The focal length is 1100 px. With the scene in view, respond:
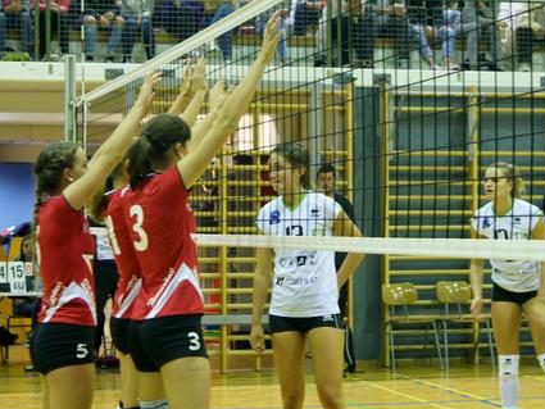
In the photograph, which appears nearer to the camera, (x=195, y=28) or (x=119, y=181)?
(x=119, y=181)

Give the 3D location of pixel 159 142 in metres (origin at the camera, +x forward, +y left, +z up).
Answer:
(4.53, 0.46, 0.25)

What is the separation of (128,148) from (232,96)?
577 millimetres

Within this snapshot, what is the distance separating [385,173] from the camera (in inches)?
499

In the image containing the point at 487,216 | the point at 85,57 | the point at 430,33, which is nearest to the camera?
the point at 487,216

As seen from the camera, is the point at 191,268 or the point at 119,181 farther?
the point at 119,181

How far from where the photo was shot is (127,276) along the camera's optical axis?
527 cm

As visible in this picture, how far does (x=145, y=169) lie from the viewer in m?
4.56

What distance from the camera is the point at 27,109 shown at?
48.7 feet

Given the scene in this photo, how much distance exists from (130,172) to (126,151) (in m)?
0.19

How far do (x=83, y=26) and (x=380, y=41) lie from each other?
3848 millimetres

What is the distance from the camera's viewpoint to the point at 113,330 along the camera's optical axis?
558 cm

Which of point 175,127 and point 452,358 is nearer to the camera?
point 175,127

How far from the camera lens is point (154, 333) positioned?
14.4 feet

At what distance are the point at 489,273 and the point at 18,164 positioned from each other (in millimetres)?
11219

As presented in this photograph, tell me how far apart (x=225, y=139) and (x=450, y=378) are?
8.26 metres

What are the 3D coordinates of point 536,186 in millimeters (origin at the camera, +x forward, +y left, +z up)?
(13715, -3279, 223)

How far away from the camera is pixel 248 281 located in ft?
46.0

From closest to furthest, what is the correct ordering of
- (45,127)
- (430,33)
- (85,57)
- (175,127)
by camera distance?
(175,127) → (430,33) → (85,57) → (45,127)

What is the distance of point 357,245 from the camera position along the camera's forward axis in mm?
5313

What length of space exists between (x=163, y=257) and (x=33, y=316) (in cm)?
890

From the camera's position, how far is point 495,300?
755 cm

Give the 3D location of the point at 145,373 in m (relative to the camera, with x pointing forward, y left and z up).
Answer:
(4.84, 0.56, -0.74)
